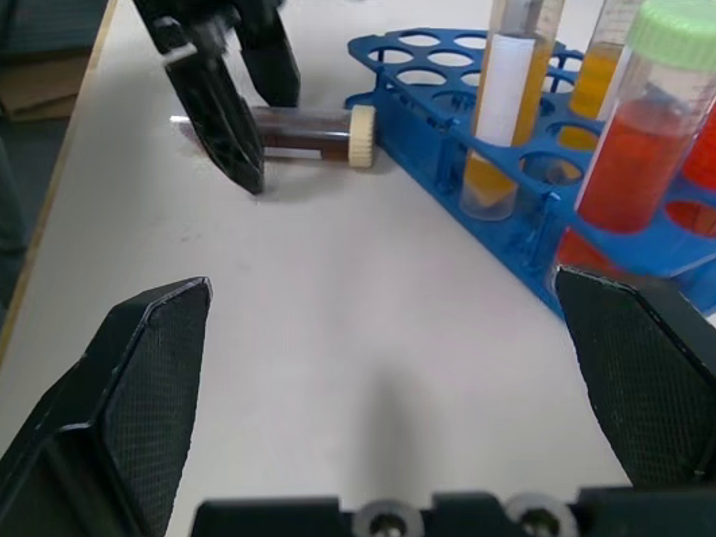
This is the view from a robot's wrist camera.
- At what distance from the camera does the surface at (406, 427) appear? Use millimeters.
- around 182mm
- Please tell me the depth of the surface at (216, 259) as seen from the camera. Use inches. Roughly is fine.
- around 10in
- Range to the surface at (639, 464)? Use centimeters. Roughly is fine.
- around 8cm
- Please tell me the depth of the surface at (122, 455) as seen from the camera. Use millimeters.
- around 63mm
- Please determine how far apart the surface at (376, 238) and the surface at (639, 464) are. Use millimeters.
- around 190mm
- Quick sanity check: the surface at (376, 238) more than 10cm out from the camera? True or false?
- true
